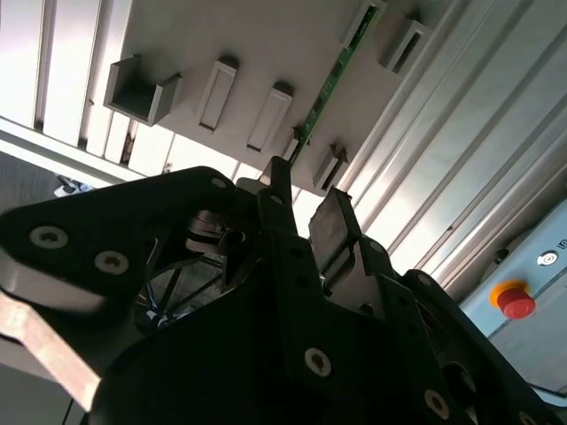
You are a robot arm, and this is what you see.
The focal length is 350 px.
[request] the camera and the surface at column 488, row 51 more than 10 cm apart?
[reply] Yes
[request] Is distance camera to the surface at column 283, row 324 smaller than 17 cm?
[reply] Yes
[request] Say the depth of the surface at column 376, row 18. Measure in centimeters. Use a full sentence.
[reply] From where the picture was taken, the surface at column 376, row 18 is about 23.2 cm away.
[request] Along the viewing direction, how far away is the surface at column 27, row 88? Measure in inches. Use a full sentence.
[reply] The camera is separated from the surface at column 27, row 88 by 11.7 in.
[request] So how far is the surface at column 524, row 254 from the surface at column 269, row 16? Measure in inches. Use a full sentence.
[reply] The straight-line distance between the surface at column 524, row 254 and the surface at column 269, row 16 is 11.8 in.
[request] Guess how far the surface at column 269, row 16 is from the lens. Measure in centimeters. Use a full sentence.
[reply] From the viewpoint of this photo, the surface at column 269, row 16 is 25.4 cm away.
